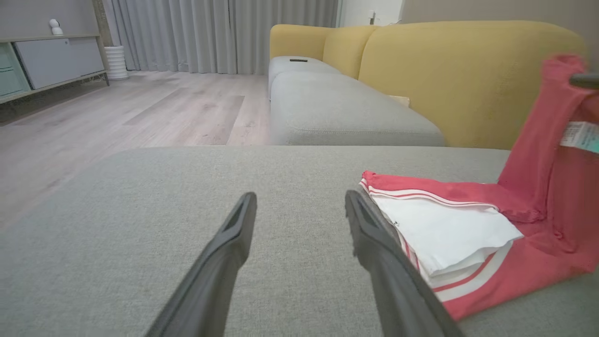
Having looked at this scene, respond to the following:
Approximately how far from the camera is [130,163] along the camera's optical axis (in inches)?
15.24

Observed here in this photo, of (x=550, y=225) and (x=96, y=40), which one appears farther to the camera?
(x=96, y=40)

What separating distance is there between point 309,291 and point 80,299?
19.9 centimetres

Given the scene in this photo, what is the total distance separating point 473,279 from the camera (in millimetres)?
210

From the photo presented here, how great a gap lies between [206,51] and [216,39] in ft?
0.755

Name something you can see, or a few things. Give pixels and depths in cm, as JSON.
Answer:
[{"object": "yellow backrest", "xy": [468, 79], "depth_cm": 70.9}]

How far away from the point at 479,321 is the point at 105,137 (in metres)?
1.753

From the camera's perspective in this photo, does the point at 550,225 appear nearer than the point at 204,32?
Yes

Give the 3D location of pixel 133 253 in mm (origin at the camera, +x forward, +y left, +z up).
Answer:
(226, 167, -76)

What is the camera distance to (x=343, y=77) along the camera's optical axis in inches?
55.99

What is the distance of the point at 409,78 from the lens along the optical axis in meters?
1.019

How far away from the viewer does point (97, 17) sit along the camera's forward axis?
7.815 feet

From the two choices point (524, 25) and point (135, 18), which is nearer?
point (524, 25)

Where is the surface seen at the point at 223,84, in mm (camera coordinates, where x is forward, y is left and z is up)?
(2780, 926, 1156)

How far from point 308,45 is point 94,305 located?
2.943 meters

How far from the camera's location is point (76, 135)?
4.306ft

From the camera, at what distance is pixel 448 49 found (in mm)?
794

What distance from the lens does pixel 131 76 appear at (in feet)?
9.607
